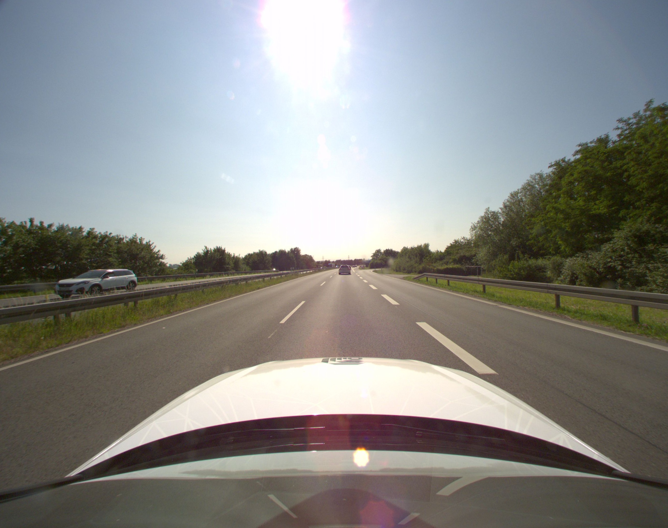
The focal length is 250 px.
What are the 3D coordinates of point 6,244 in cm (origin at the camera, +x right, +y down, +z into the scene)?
(-2348, -126, 1765)

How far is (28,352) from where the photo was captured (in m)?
4.69

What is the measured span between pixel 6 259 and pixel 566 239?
3989 cm

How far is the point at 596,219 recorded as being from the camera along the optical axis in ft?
54.1

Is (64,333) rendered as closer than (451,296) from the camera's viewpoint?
Yes

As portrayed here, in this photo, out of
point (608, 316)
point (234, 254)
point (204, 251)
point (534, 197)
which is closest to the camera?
point (608, 316)

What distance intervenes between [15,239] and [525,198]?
49.7 meters

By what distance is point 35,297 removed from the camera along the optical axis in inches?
632

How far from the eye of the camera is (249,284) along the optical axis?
1721cm

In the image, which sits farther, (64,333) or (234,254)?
(234,254)

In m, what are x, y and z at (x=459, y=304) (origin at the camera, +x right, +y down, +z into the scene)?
(4.53, 1.55, 9.33)

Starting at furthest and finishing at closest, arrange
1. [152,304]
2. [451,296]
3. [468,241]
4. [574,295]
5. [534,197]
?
1. [468,241]
2. [534,197]
3. [451,296]
4. [152,304]
5. [574,295]

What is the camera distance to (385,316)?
7.26 meters

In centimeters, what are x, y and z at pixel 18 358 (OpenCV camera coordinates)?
(-566, 167, 442)

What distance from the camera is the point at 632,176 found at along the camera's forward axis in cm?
1444

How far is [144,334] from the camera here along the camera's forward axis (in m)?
5.69

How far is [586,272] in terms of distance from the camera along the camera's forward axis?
1465cm

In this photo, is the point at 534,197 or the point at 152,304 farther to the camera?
the point at 534,197

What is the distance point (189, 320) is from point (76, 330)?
7.38ft

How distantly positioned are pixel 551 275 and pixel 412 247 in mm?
48892

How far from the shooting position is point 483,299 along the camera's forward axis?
10301mm

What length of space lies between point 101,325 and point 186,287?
399cm

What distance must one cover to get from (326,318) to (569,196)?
79.0 ft
